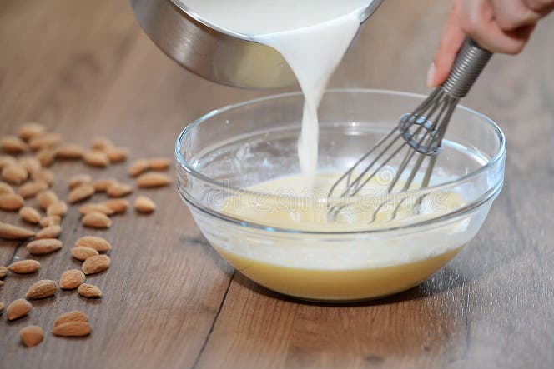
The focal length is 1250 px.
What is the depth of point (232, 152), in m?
0.930
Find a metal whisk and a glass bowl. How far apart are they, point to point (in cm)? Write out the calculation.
Metal whisk: at (414, 136), depth ≈ 82.2 cm
Glass bowl: at (338, 244), depth ≈ 76.7 cm
Gap across the image ≈ 8.5 cm
Depth gap = 82.2 - 76.7 = 5.5 cm
Total distance = √(gap across the image² + depth gap²) = √(8.5² + 5.5²) = 10.1 cm
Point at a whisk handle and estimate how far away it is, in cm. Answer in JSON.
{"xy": [465, 68], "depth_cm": 77.3}
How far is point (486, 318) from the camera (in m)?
0.802
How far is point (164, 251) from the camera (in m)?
0.907
